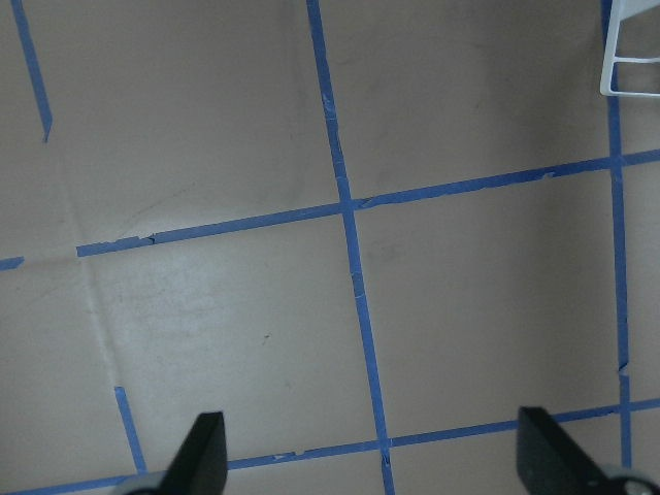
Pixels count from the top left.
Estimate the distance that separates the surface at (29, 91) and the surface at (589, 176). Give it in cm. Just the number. 49.5
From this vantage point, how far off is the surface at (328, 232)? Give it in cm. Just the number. 43.6
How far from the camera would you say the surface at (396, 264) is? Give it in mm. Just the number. 441
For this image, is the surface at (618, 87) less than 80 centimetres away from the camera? yes
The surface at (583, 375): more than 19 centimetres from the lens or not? yes
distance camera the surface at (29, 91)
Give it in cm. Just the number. 41.3
